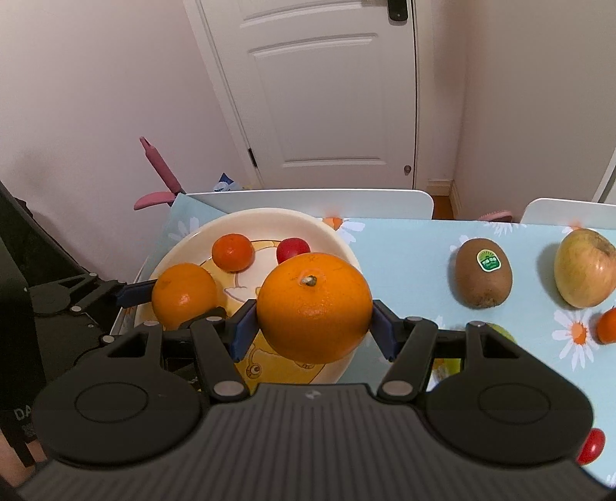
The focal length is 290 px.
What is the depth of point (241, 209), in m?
0.31
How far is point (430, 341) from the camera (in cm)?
7.8
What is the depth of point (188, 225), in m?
0.29
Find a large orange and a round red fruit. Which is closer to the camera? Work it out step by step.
Large orange: at (315, 300), depth ~ 11.5 cm
Round red fruit: at (289, 246), depth ~ 24.8 cm
Comparison: 11.5 < 24.8
Closer: large orange
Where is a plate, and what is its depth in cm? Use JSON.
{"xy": [266, 227], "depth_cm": 28.1}
